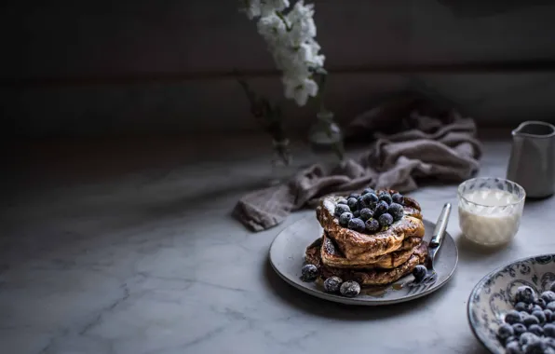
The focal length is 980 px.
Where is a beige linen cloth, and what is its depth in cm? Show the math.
Pixel: (382, 164)
Edge pixels: (233, 214), (475, 125)
Span in pixels = √((475 − 233)² + (214 − 125)²) = 258 px
Real span ≈ 34.7 cm
Depth = focal length × real span / span in pixels = 980 × 34.7 / 258 = 131.8 cm
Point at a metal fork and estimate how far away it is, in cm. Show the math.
Pixel: (432, 253)
Edge pixels: (418, 292), (449, 203)
Span in pixels = √((449 − 418)² + (292 − 203)²) = 94 px
Real span ≈ 10.5 cm
Depth = focal length × real span / span in pixels = 980 × 10.5 / 94 = 109.5 cm
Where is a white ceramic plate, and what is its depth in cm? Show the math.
Pixel: (384, 295)
Edge pixels: (270, 256), (449, 277)
Span in pixels = √((449 − 270)² + (277 − 256)²) = 180 px
Real span ≈ 20.3 cm
Depth = focal length × real span / span in pixels = 980 × 20.3 / 180 = 110.5 cm
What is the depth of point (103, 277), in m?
1.113
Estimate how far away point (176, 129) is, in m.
1.519
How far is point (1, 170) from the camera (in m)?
1.402
